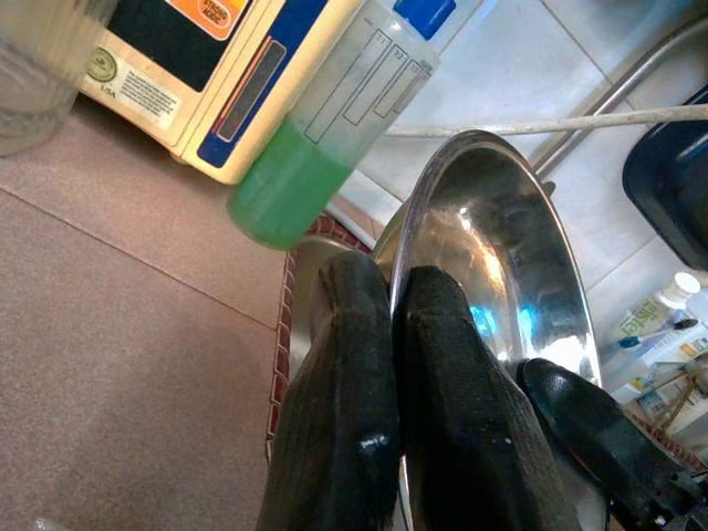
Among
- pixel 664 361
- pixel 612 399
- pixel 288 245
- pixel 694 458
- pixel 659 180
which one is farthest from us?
pixel 694 458

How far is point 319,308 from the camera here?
85 millimetres

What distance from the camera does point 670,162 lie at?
1.591ft

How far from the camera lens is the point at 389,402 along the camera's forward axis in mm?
61

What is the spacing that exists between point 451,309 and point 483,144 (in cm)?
9.2

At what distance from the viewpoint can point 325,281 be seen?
0.09 m

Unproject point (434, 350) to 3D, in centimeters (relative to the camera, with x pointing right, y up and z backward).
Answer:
(1.2, -1.2, -6.8)

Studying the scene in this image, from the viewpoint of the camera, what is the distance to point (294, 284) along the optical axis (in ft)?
1.05

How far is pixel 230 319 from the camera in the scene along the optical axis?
0.25 m

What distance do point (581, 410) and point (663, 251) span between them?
0.52 meters

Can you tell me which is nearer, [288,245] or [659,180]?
[288,245]

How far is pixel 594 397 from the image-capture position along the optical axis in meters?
0.20

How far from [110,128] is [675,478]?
14.10 inches

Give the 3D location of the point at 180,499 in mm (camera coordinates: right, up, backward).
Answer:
(-63, -84, -162)

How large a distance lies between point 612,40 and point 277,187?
0.39m

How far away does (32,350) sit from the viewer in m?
0.17

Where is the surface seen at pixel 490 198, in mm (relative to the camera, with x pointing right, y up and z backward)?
(57, 30, -186)

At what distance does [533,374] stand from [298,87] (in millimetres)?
208

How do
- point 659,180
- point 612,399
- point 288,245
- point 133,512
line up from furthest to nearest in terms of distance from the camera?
point 659,180 > point 288,245 > point 612,399 > point 133,512

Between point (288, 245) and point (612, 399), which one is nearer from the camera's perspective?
point (612, 399)

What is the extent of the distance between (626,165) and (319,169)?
41.2cm

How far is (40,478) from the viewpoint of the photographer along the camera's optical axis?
0.456 ft

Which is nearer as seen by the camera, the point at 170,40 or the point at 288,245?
the point at 170,40
